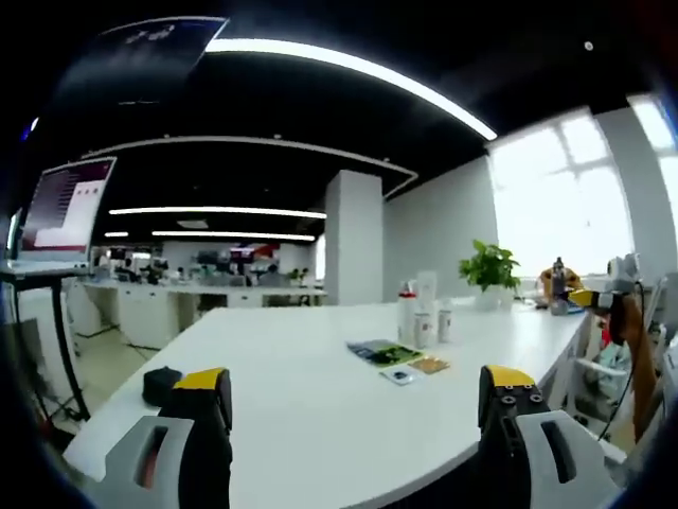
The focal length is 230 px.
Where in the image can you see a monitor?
[66, 207]

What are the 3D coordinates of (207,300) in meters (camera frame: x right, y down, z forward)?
(-1.950, 0.440, 2.595)

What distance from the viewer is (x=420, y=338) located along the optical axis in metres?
0.49

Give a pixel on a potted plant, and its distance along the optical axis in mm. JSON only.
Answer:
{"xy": [489, 270], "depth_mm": 1008}

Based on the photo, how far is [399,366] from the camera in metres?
0.39

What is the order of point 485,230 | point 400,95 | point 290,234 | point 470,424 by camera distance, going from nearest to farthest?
point 470,424 → point 400,95 → point 485,230 → point 290,234

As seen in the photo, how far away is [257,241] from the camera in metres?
5.36

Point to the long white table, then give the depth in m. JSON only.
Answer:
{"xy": [318, 414], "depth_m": 0.230}

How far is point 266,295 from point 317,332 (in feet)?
6.37

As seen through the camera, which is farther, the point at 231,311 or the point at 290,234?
the point at 290,234

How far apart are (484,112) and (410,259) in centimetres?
266.8

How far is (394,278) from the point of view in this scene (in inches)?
165.56

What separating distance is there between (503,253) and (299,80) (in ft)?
7.87

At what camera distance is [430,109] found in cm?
205.2

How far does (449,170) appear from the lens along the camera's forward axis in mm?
2968

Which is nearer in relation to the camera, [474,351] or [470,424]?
[470,424]

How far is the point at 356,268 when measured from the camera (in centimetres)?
322.4

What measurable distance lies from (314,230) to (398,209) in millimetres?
2170

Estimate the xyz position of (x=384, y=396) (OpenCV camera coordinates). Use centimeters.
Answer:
(4.8, 18.0, 27.9)

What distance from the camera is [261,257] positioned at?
5.00m
